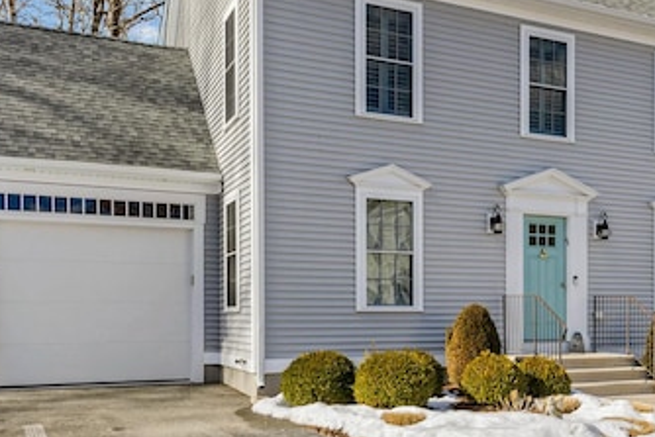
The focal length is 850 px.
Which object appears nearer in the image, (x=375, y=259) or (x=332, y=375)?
(x=332, y=375)

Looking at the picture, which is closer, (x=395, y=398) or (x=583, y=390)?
(x=395, y=398)

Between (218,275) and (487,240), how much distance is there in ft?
12.6

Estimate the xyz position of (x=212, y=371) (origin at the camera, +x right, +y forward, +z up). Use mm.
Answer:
(-1592, 12252, -2124)

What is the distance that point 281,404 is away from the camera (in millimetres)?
9755

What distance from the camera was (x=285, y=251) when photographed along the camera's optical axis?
1065 cm

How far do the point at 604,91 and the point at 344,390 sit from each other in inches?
261

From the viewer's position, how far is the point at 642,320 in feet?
43.2

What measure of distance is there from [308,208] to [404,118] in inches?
73.2

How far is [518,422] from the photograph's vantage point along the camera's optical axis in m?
8.06

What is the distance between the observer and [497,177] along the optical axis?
476 inches

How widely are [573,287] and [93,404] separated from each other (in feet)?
22.8

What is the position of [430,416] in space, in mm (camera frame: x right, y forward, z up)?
(1026, 8554, -1948)

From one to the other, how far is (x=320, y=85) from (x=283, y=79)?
20.8 inches

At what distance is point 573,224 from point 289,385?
5.42 metres

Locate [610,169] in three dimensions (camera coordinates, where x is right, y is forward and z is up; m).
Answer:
(4.42, 13.03, 0.76)

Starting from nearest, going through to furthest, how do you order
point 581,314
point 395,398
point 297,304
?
point 395,398 < point 297,304 < point 581,314

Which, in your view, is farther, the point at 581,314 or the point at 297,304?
the point at 581,314

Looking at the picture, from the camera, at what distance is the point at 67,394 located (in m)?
10.9

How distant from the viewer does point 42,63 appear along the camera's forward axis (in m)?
13.0

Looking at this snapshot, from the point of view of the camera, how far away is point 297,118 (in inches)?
423

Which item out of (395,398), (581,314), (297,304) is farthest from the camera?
(581,314)

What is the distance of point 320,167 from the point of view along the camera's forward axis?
35.8 ft
